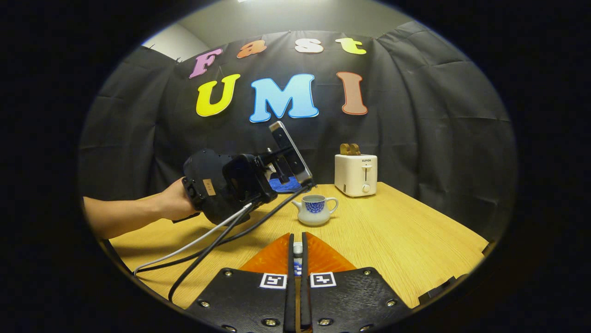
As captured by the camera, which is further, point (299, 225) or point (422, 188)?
point (422, 188)

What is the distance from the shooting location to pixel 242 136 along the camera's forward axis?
28.40 inches

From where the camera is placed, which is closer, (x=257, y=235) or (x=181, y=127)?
(x=257, y=235)

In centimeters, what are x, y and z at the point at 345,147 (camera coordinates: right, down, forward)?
(20.7, -10.6, 59.0)

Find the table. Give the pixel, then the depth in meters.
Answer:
(406, 240), 0.203 meters

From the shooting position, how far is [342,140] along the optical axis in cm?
72.1

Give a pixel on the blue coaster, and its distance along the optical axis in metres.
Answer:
(285,188), 0.630 metres

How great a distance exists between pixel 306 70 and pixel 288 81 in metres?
0.14

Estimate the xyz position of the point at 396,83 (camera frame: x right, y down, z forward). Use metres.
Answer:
(0.609, -0.598, 0.590)

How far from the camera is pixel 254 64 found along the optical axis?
67.5 centimetres

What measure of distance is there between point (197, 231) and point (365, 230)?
40.3 centimetres

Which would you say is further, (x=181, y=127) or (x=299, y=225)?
(x=181, y=127)

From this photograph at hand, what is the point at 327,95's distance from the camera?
0.69 metres

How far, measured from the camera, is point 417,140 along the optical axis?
1.874 ft

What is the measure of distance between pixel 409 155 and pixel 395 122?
0.22 meters

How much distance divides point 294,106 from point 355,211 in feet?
2.03

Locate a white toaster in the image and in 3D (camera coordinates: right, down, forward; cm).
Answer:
(355,175), at (21.2, 2.0, 49.7)

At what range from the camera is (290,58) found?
2.201ft

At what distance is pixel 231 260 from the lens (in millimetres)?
196

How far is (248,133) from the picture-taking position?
28.29 inches

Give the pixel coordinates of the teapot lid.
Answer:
(298,260)
